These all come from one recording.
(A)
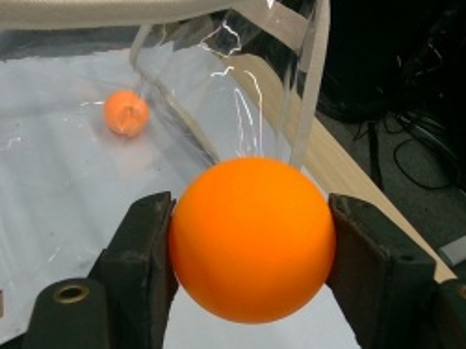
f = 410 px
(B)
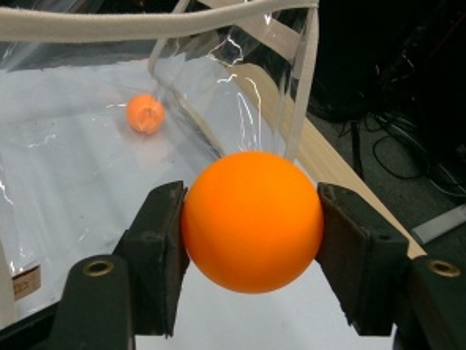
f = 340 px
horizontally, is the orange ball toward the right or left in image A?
left
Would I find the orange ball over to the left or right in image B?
left
